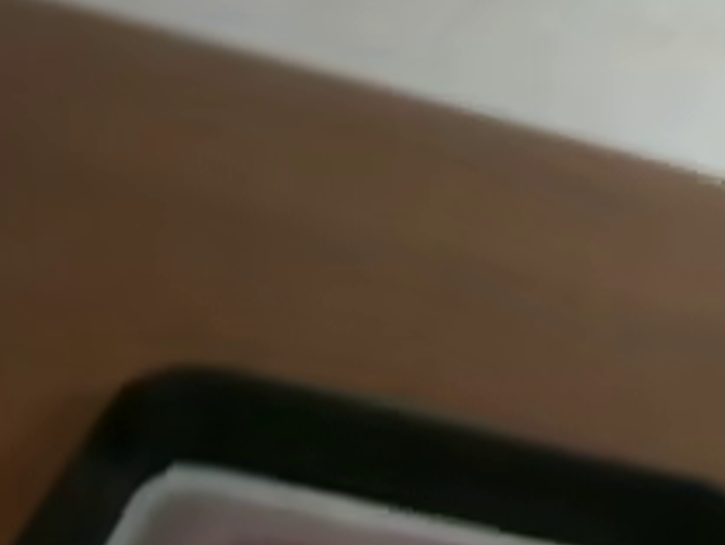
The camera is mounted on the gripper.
Is the distance from the camera to the surface at <251, 334> greater than the distance to the surface at <442, 26>?
[a] No [b] Yes
Answer: [a]
For this photo, is the surface at <78, 8> or the surface at <581, 230> closer to the camera?
[a] the surface at <581, 230> [b] the surface at <78, 8>
Answer: [a]
Judge whether the surface at <223, 230> lies more than 30 cm away from the camera.
[a] No [b] Yes
Answer: [b]
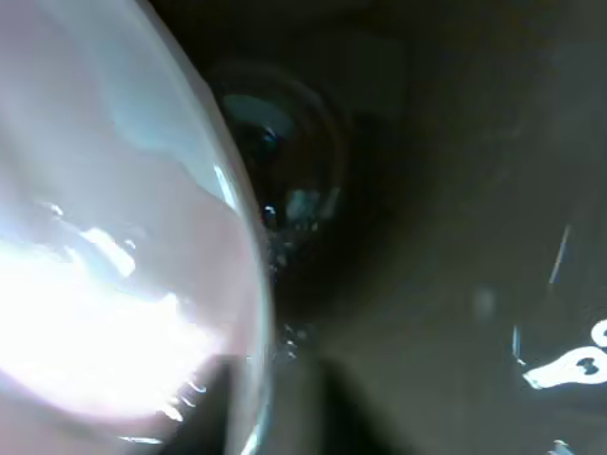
Is the distance from the camera to the surface at <574, 168> greater than the distance to the surface at <73, 140>?
[a] No [b] Yes
Answer: [a]
Judge whether the surface at <355, 97> lies more than 3.9 cm away from the camera.
[a] No [b] Yes
Answer: [b]
